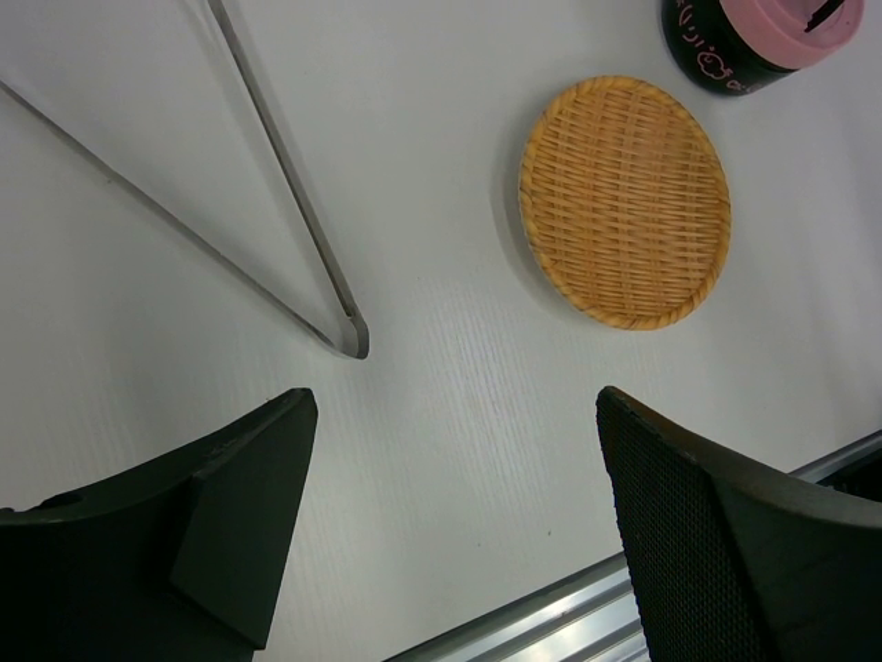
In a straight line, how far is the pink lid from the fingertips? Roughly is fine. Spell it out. fifteen inches
